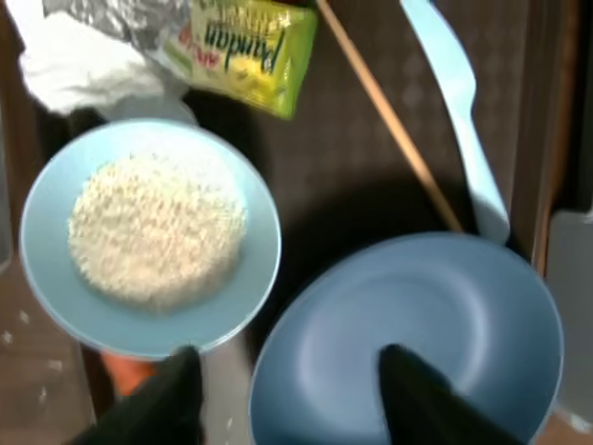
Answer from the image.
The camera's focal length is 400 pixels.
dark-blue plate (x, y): (412, 334)
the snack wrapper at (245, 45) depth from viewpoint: 0.21 m.
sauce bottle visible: False.
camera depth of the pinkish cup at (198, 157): Not in frame.
